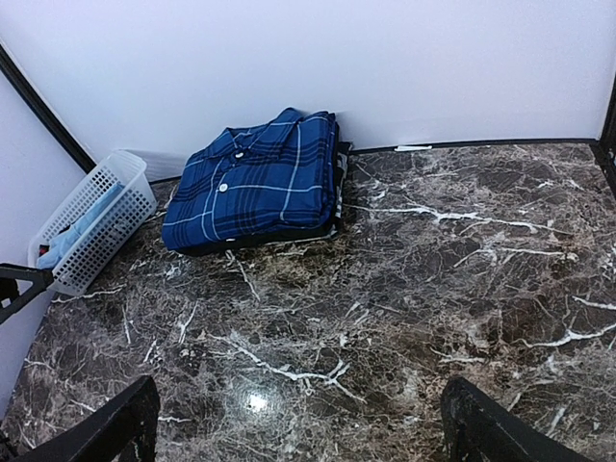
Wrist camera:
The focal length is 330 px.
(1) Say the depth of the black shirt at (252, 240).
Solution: 45.1 cm
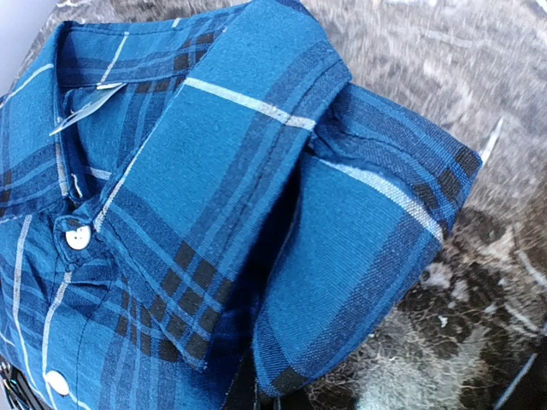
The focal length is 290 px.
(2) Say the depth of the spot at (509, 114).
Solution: 10.5 cm
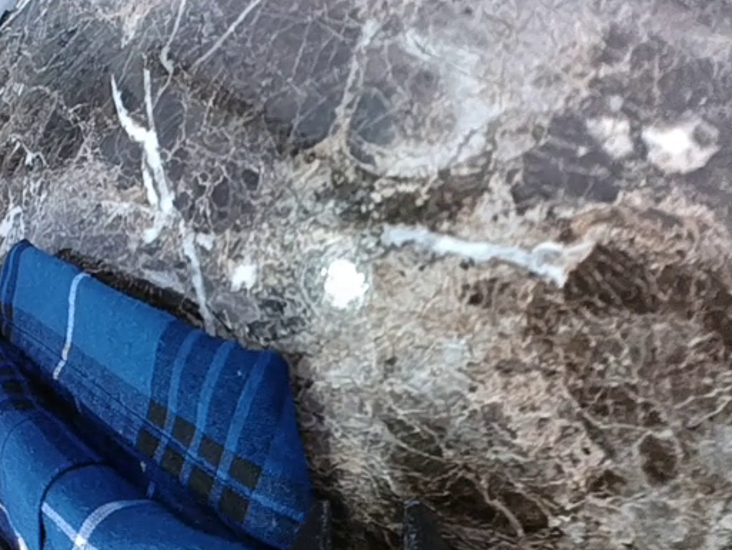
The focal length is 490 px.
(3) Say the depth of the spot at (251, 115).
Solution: 13.3 cm
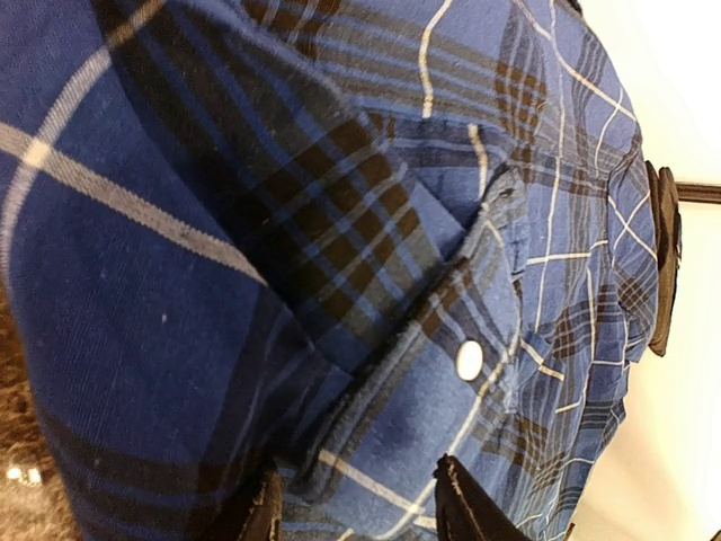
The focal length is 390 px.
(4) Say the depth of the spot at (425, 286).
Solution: 10.7 cm
